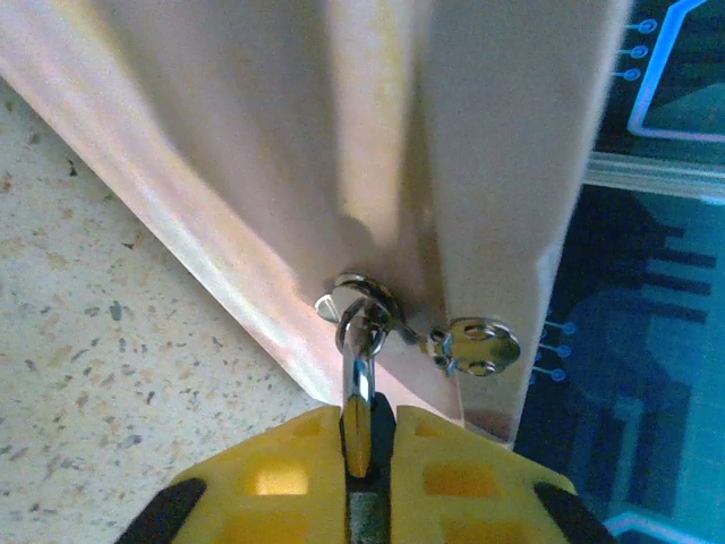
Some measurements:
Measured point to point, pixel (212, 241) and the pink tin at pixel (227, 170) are 3 centimeters apart.
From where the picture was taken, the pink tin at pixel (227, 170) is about 8 centimeters away.
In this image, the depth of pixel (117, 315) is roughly 11 centimeters.
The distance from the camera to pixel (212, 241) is 10 centimeters.
